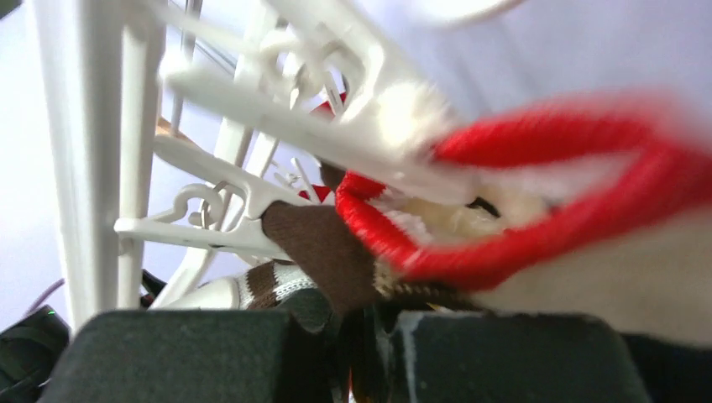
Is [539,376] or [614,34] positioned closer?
[539,376]

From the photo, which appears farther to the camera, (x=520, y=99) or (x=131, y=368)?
(x=520, y=99)

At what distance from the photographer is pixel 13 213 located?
615mm

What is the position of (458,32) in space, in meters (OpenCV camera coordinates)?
(0.130, -0.226, 0.471)

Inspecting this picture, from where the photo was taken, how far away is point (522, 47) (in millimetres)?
441

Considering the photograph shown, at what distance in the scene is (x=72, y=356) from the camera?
0.032 m

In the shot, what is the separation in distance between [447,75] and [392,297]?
1.628 ft

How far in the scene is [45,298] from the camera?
1.956ft

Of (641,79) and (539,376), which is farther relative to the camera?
(641,79)

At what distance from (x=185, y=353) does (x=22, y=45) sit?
90.0 cm

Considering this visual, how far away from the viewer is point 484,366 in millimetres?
31

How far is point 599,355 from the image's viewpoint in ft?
0.102

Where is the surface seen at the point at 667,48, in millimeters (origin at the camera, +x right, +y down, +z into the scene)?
(312, -160, 364)

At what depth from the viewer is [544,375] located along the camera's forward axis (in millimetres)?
30

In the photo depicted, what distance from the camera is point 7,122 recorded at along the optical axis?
0.624m

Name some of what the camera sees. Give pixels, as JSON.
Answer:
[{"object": "white clip", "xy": [209, 235]}, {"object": "red-rimmed cuff", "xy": [536, 201]}]

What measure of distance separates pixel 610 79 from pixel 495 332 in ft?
1.638

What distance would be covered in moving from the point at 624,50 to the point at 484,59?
0.155 metres
